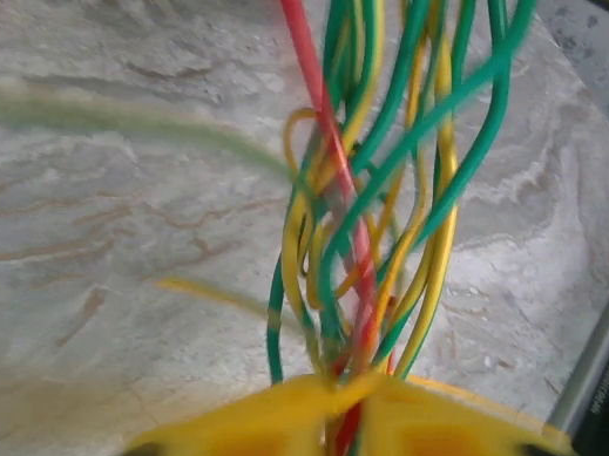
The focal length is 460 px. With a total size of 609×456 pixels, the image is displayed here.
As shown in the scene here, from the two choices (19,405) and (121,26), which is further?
(121,26)

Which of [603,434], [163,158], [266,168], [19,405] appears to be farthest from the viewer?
[603,434]

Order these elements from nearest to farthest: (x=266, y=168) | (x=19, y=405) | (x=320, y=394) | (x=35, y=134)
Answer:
(x=320, y=394)
(x=19, y=405)
(x=35, y=134)
(x=266, y=168)

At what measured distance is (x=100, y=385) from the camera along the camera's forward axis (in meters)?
0.168

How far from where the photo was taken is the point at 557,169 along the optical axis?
0.355 m

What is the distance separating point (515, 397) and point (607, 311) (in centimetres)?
13.1

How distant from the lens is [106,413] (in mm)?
165

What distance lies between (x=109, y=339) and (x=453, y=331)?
173 millimetres

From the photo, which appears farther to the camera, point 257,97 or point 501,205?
point 501,205

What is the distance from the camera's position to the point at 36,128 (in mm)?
186

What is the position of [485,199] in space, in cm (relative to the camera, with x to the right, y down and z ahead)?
(12.1, -1.9, 29.9)

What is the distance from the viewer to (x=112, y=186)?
0.630ft

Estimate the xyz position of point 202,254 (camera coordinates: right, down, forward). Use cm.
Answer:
(-4.3, 1.2, 20.0)

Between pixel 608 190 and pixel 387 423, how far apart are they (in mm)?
407

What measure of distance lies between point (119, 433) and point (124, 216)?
0.081 meters

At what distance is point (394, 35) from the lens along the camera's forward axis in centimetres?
31.2

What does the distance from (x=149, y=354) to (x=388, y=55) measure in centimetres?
23.4

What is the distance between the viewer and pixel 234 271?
20.4 centimetres

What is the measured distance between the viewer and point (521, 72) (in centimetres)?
37.7

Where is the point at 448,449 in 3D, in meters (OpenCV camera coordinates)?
(0.022, 0.033, 0.068)

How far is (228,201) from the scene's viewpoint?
214 mm

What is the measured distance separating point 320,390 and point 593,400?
11.07 inches

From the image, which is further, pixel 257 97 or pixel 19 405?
pixel 257 97
